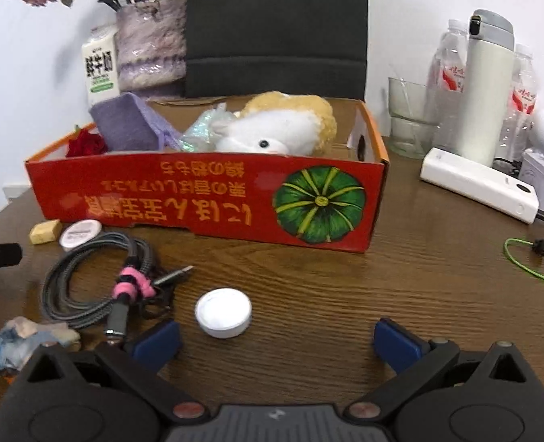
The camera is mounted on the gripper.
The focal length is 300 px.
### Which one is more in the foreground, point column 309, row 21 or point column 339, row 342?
Point column 339, row 342.

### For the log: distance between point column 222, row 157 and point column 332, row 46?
About 26.1 cm.

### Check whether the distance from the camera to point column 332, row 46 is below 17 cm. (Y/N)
N.

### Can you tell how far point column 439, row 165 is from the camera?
About 30.0 cm.

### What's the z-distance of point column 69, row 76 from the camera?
About 55.0 cm.

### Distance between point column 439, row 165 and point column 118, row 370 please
About 34.6 cm.

